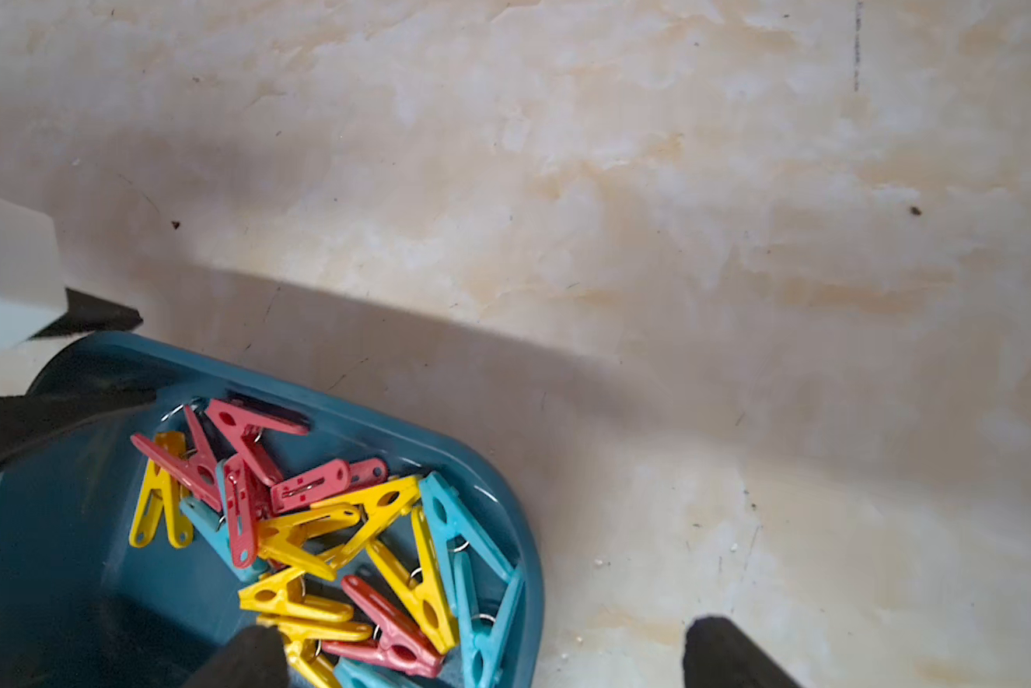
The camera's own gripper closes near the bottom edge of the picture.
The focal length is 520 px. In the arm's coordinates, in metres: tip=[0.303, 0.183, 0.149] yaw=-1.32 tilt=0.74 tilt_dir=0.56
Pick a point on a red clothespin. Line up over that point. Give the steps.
Red clothespin: pixel (403, 651)
Spot straight below the gripper: (563, 572)
Gap right in the image ≈ -0.072 m
Gap up in the image ≈ -0.033 m
Image right, in the arm's axes = (cos(yaw), sin(yaw)) = (cos(-1.32), sin(-1.32)) = (0.248, -0.969)
Image up, in the arm's axes = (-sin(yaw), cos(yaw)) = (0.969, 0.248)
Move = gap right * image right + gap up * image up = -0.072 * (0.248, -0.969) + (-0.033) * (0.969, 0.248) = (-0.050, 0.062) m
New position = tip + move = (0.303, 0.183) + (-0.050, 0.062) = (0.253, 0.245) m
Distance to move = sqrt((-0.050)^2 + 0.062^2) = 0.080 m
Already lined up (within 0.02 m)? 0.080 >= 0.02, so no
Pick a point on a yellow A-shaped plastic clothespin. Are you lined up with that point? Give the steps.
Yellow A-shaped plastic clothespin: pixel (289, 531)
Spot straight below the gripper: (563, 572)
Gap right in the image ≈ -0.128 m
Gap up in the image ≈ 0.014 m
Image right, in the arm's axes = (cos(yaw), sin(yaw)) = (cos(-1.32), sin(-1.32)) = (0.248, -0.969)
Image up, in the arm's axes = (-sin(yaw), cos(yaw)) = (0.969, 0.248)
Move = gap right * image right + gap up * image up = -0.128 * (0.248, -0.969) + 0.014 * (0.969, 0.248) = (-0.018, 0.128) m
New position = tip + move = (0.303, 0.183) + (-0.018, 0.128) = (0.285, 0.311) m
Distance to move = sqrt((-0.018)^2 + 0.128^2) = 0.129 m
Lined up (within 0.02 m)? 0.129 >= 0.02, so no
